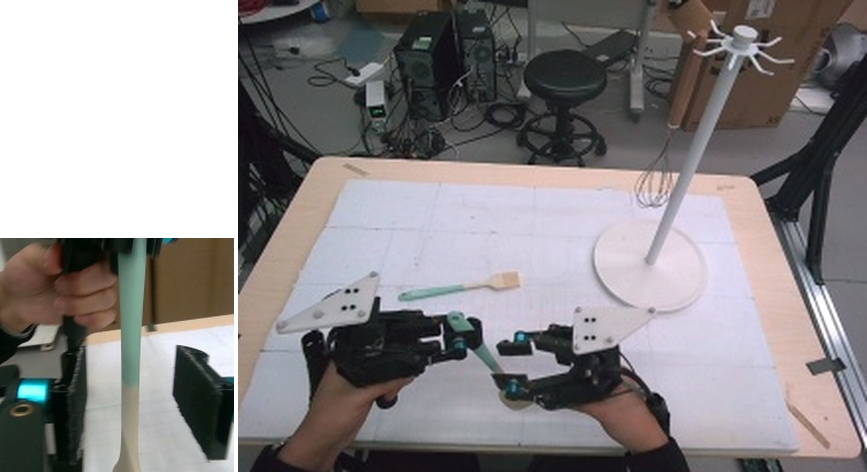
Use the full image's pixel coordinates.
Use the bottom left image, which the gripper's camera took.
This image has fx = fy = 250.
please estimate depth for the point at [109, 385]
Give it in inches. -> About 15 inches.
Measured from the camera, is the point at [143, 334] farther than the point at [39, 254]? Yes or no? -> Yes.
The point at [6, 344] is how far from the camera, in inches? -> About 10 inches.
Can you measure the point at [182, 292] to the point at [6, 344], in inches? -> About 67 inches.
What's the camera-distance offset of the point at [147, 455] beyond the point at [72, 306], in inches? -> About 3 inches.
